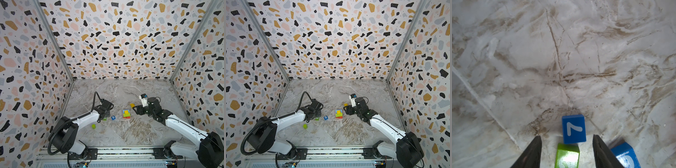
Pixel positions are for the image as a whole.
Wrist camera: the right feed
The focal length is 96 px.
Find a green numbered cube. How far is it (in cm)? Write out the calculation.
Location: (566, 155)
Edges: (556, 155), (579, 158)
Size in pixels = √((579 - 556)² + (158 - 155)²) = 23 px
Real size ≈ 3.0 cm
Depth = focal length × real size / size in pixels = 96 × 3.0 / 23 = 12.5 cm
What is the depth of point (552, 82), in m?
0.142
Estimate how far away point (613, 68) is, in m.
0.144
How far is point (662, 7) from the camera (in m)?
0.151
